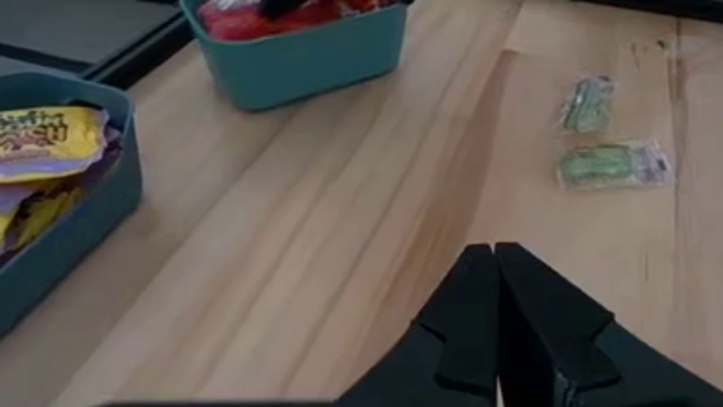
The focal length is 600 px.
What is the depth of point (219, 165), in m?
0.38
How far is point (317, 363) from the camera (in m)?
0.27
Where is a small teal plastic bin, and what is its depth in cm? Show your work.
Pixel: (270, 71)
Endpoints: (202, 47), (395, 63)
Size in pixels = √((395 - 202)² + (63 - 47)²) = 194 px
Actual size ≈ 13.8 cm
Depth = focal length × actual size / size in pixels = 600 × 13.8 / 194 = 42.7 cm
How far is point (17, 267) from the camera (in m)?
0.27
